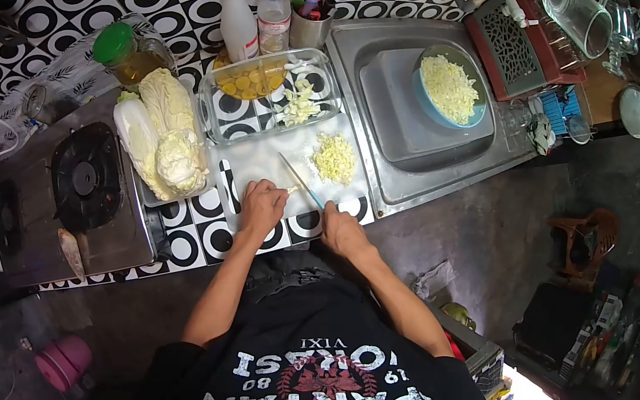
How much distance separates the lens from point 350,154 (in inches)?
22.17

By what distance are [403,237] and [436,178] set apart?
3.124 feet

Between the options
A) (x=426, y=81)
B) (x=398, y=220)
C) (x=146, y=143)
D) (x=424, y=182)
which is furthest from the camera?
(x=398, y=220)

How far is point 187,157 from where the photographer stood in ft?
1.231

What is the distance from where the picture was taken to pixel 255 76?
20.78 inches

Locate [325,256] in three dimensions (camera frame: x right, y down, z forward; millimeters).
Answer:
(14, 126, 572)

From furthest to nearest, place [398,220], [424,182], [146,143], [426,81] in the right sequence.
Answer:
[398,220] > [424,182] > [426,81] > [146,143]

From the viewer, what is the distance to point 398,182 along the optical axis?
1.973 feet

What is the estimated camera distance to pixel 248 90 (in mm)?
529

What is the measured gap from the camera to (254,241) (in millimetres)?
459

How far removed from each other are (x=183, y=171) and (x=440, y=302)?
1741 mm

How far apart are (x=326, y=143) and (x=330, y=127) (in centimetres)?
4.2

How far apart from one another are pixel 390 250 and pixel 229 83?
1276 millimetres

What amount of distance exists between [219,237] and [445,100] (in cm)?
60.6

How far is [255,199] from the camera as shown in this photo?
47.7 cm

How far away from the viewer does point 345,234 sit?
1.485 ft

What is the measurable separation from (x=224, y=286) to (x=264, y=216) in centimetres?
15.1

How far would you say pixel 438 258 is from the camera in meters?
1.548

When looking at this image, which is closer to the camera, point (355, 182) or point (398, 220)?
point (355, 182)

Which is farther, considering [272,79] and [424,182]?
[424,182]

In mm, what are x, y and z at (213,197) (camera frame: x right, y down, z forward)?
(-234, -5, 538)

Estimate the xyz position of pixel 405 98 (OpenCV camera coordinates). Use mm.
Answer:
(211, -238, 565)
